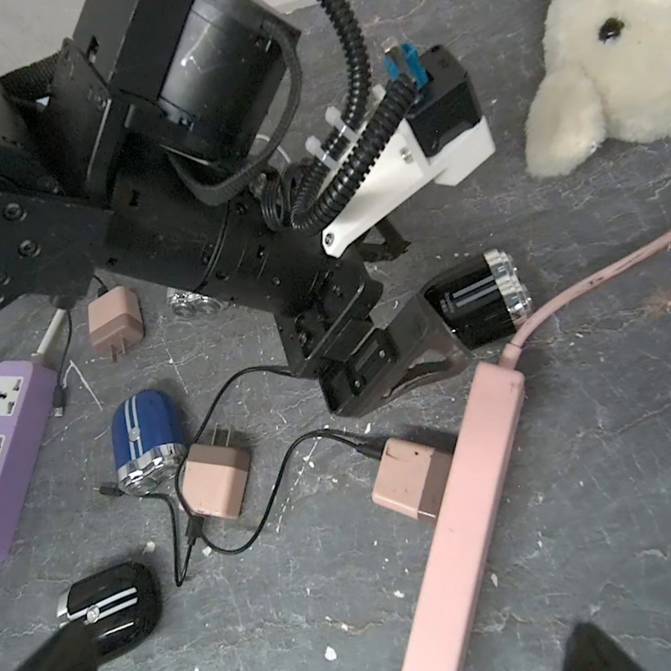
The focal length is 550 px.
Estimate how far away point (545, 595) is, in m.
0.316
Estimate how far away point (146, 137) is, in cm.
19.4
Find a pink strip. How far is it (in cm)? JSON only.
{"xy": [455, 568], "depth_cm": 29.8}
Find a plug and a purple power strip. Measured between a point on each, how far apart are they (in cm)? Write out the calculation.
Plug: pixel (214, 479), depth ≈ 38.7 cm
Purple power strip: pixel (18, 404), depth ≈ 47.8 cm
Gap in the image plane ≈ 19.4 cm
Depth gap = 47.8 - 38.7 = 9.1 cm
Straight-line distance = sqrt(gap in the image plane^2 + depth gap^2) = sqrt(19.4^2 + 9.1^2) = 21.4 cm
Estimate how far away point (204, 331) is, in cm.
47.3
